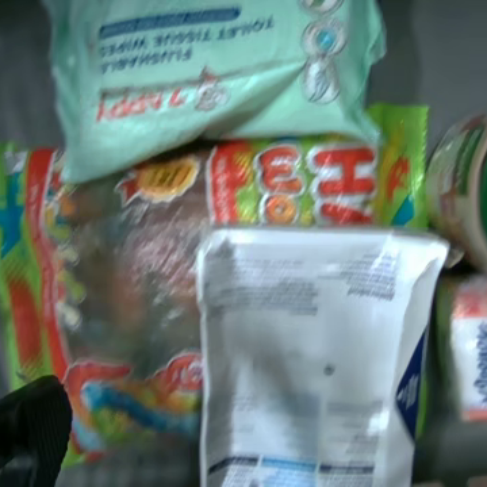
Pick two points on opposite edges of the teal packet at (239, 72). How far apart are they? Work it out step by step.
Real span ≈ 11.3 cm
Endpoints: (58, 91), (380, 58)
Apparent span = √((380 - 58)² + (91 - 58)²) = 324 px
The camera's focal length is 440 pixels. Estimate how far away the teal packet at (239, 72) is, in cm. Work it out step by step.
Distance = focal length × real span / apparent span = 440 × 11.3 / 324 = 15.3 cm
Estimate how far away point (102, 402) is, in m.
0.172
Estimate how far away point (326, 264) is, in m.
0.139
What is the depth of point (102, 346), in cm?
16.8
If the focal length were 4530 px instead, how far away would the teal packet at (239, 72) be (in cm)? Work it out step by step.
Distance = focal length × real span / apparent span = 4530 × 11.3 / 324 = 158.0 cm
